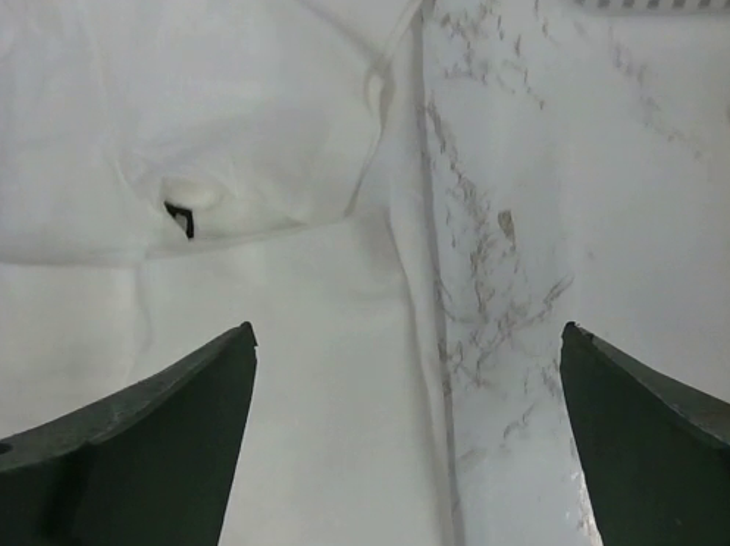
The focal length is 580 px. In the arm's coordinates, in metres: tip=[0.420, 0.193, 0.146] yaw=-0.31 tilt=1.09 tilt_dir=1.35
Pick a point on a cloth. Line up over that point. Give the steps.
Cloth: at (197, 56)
Going straight down, the gripper lands at: (455, 362)
Offset right in the picture ≈ -0.139 m
Offset up in the picture ≈ 0.169 m
Picture right, in the arm's axes = (cos(yaw), sin(yaw)) = (cos(-0.31), sin(-0.31)) = (0.952, -0.305)
Picture up, in the arm's axes = (-sin(yaw), cos(yaw)) = (0.305, 0.952)
Move = offset right * picture right + offset up * picture up = -0.139 * (0.952, -0.305) + 0.169 * (0.305, 0.952) = (-0.081, 0.203) m
Target = tip + move = (0.420, 0.193) + (-0.081, 0.203) = (0.339, 0.396) m
Distance to move = sqrt((-0.081)^2 + 0.203^2) = 0.219 m
Lined up before the move (within 0.02 m)? 0.219 >= 0.02, so no
